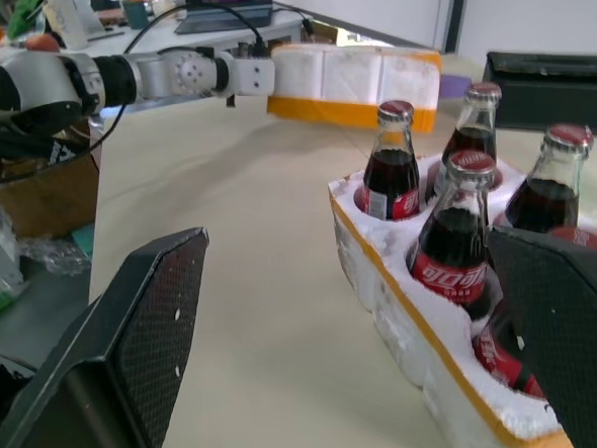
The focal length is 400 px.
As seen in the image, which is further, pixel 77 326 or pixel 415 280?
pixel 415 280

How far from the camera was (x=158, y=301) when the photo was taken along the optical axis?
0.070 meters

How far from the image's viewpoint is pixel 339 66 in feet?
1.800

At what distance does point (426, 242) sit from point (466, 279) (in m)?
0.036

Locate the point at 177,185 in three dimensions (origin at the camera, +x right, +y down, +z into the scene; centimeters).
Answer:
(-17.1, -5.5, 56.2)

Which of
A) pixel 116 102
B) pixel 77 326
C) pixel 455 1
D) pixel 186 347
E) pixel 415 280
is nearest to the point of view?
pixel 77 326

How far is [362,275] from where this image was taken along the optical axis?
0.346 meters

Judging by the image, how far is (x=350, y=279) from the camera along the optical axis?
0.390m

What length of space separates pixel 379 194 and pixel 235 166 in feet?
1.020

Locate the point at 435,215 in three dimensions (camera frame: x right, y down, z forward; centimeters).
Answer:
(9.2, -0.5, 26.9)

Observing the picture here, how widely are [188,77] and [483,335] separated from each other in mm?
433

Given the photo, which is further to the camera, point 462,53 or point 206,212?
point 462,53

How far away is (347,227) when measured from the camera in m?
0.348

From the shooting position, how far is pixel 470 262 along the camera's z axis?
26.7 cm

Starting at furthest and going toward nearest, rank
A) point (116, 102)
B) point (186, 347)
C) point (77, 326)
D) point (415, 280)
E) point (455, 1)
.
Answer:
point (455, 1) > point (116, 102) > point (415, 280) > point (186, 347) > point (77, 326)

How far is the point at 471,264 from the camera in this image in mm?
268

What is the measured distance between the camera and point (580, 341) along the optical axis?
0.069 metres

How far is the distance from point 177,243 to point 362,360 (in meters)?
0.280

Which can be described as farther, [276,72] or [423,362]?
[276,72]

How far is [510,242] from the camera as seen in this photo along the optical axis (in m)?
0.093

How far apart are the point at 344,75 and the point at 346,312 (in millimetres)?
343

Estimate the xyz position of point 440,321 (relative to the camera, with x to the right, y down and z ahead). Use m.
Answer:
(0.087, 0.059, 0.246)

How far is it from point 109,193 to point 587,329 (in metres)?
0.589
